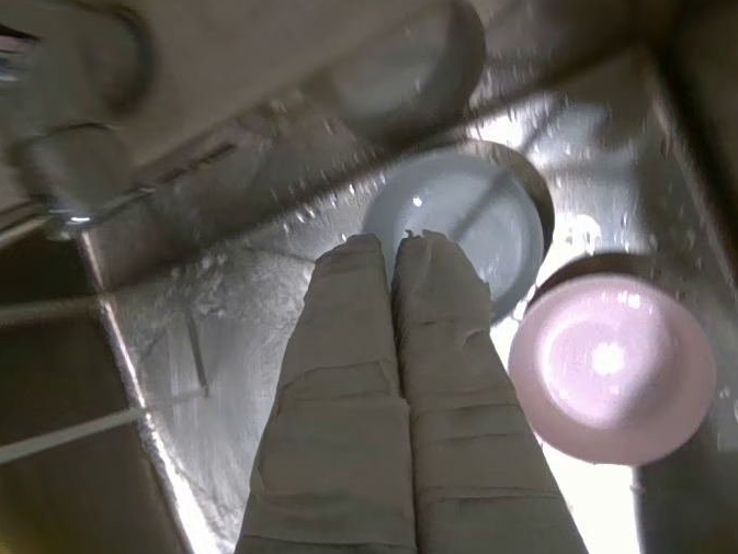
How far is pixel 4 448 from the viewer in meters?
0.48

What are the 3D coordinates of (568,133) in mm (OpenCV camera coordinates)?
(129, -94, 476)

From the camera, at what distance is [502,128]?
48.0 centimetres

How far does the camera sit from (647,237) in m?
0.47

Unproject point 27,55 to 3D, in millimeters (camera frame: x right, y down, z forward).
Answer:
(-129, -83, 258)

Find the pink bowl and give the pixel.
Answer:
[612, 369]

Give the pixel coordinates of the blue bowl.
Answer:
[478, 213]

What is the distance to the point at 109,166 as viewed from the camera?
0.28m

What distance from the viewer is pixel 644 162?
1.532ft

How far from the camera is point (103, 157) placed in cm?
27.5

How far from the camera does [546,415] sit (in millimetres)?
480

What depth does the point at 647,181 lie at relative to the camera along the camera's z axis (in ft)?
1.53
